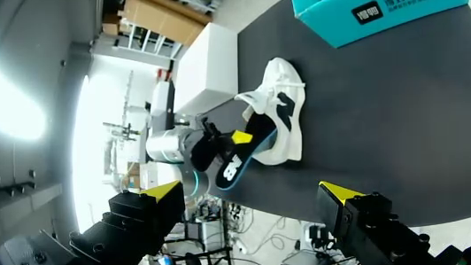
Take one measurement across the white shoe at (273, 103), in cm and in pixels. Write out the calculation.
Actual span ≈ 23.8 cm
Opposite edges: (263, 73), (291, 158)
Span in pixels = √((291 − 263)² + (158 − 73)²) = 89 px
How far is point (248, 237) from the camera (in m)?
1.656
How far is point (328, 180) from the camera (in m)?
0.382
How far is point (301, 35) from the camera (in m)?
0.495
